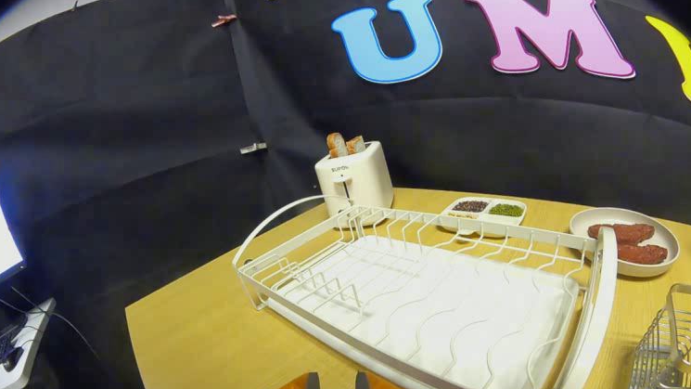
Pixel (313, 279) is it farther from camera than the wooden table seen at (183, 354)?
Yes
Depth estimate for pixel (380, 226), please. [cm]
I'd say 62.6 centimeters.
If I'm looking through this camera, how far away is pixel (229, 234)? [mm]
It's 1056 millimeters away.
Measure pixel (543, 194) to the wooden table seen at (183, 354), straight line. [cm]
Approximately 81.2 centimeters.
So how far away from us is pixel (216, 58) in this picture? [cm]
Depth: 103.2 centimeters.
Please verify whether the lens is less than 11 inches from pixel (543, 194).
No
